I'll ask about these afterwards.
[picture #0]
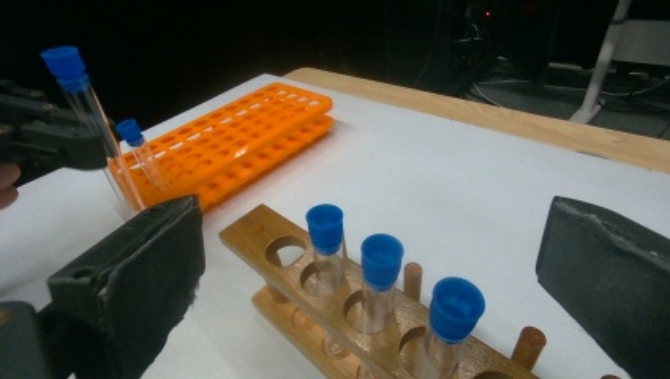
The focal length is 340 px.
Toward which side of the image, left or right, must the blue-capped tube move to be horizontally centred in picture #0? Left.
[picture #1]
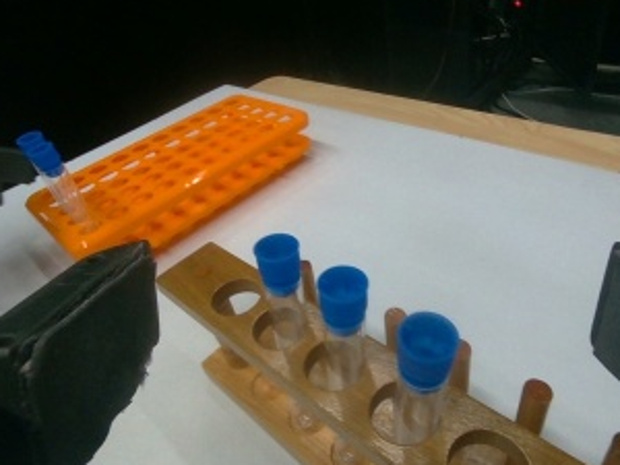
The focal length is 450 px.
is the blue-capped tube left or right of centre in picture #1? Right.
